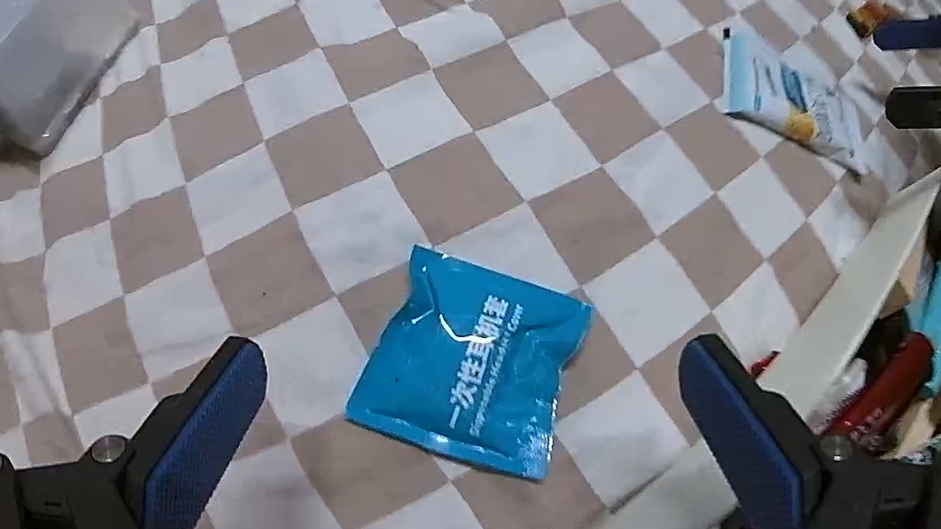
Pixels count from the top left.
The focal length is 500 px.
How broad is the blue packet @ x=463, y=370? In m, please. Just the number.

0.061

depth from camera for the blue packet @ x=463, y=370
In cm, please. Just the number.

15.1

